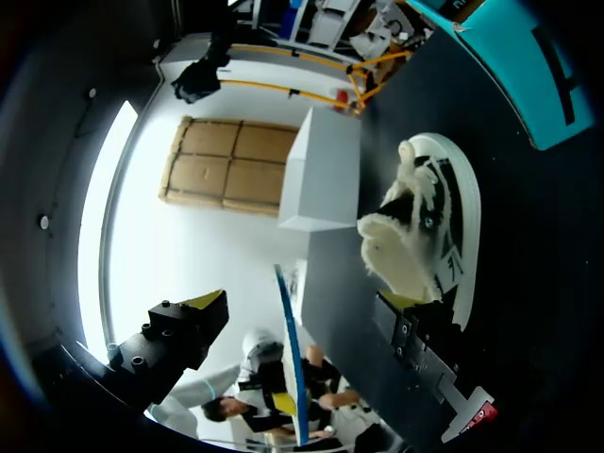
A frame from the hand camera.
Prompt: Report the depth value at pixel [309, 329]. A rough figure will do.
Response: 65 centimeters

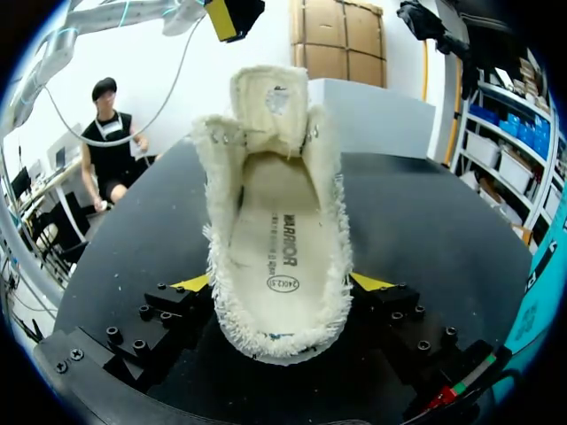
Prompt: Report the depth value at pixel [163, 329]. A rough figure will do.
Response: 5 centimeters

